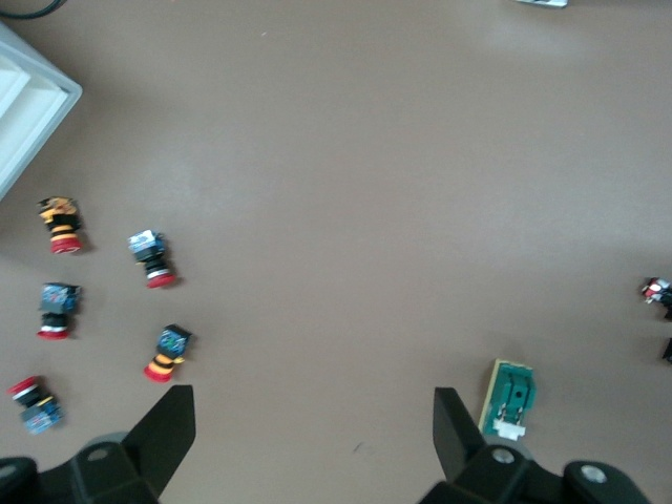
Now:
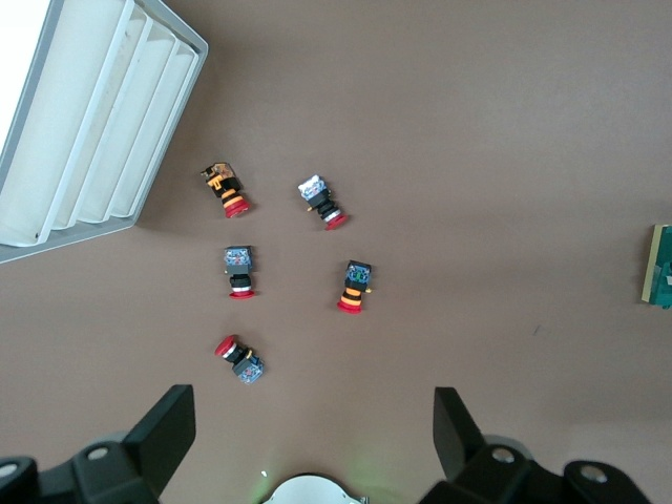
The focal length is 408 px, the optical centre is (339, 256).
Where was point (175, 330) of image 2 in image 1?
out of view
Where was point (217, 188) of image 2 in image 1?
[48, 221]
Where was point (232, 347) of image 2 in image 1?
[27, 389]
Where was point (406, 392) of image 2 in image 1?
[207, 484]
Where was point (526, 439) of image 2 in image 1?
out of view
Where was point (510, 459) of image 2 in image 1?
on the gripper
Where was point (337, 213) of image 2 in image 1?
[162, 272]
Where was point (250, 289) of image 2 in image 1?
[64, 330]
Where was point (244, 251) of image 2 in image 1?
[63, 290]
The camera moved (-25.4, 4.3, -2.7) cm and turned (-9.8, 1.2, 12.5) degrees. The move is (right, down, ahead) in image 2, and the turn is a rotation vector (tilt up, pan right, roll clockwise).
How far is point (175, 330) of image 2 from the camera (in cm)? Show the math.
Same point in image 1: out of view, so can't triangulate
Estimated depth ≈ 65.1 cm
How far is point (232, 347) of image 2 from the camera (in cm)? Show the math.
Same point in image 1: (27, 389)
Lens distortion: small
Corrected for the turn = (27, 389) rotated by (9.8, -1.2, -12.5) degrees = (58, 379)
Parallax in x = 58 - 232 = -174 px
Pixels from centre = 58 - 339 = -281 px
Depth = (focal length × move right - pixels from centre × move ahead) / parallax = (408 × (-25.4) - (-281) × (-2.7)) / (-174) = (-10363.2 - 758.7) / (-174) = -11121.9 / (-174) = 63.9 cm
